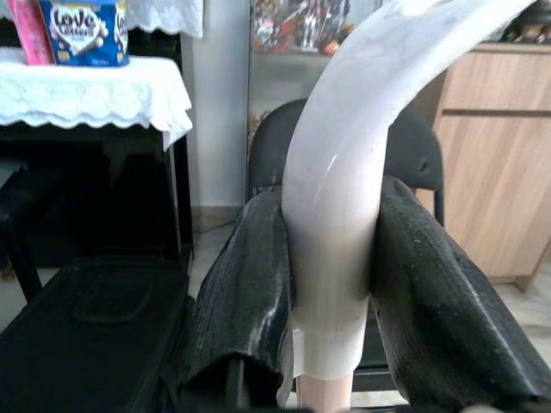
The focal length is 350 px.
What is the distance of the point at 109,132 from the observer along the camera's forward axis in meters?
0.78

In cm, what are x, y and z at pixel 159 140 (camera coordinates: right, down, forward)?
(-27.3, -13.9, 81.0)

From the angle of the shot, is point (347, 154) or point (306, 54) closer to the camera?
point (347, 154)

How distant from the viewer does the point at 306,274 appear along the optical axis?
0.258 ft

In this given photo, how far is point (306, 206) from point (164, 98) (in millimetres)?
778

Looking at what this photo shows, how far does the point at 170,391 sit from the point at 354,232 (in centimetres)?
90.0

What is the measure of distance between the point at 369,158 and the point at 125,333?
0.89 m

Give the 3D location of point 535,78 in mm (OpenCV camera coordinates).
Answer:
(697, -327, 945)

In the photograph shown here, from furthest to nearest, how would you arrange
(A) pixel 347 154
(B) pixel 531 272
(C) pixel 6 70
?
(B) pixel 531 272, (C) pixel 6 70, (A) pixel 347 154

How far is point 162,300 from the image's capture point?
0.88 m

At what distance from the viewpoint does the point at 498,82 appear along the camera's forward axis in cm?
93.9

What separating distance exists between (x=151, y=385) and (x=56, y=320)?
29.8cm

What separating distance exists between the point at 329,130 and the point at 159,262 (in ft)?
3.32

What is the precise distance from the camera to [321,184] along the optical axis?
2.61 inches

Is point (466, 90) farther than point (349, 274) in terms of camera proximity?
Yes

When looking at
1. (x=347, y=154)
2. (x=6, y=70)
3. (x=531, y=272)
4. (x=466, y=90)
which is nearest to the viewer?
(x=347, y=154)

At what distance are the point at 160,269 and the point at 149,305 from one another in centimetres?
13.0

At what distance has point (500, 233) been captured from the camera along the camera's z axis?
3.896 feet

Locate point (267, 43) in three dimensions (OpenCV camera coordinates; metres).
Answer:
(-0.031, -0.484, 1.077)

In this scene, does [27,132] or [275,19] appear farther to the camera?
[275,19]

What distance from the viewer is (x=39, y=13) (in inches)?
30.16

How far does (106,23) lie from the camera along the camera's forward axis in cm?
77.3

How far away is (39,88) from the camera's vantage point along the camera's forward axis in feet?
2.41
